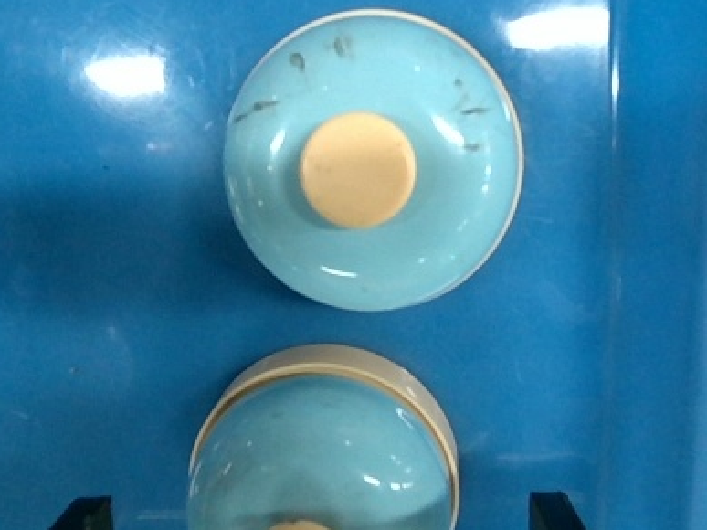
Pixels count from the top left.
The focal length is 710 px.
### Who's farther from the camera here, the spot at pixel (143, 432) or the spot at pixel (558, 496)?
The spot at pixel (143, 432)

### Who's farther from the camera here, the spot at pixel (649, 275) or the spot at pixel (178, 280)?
The spot at pixel (178, 280)

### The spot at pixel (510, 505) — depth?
175 mm

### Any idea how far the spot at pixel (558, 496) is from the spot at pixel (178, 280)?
99 mm

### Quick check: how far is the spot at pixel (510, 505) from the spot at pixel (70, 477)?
113 mm

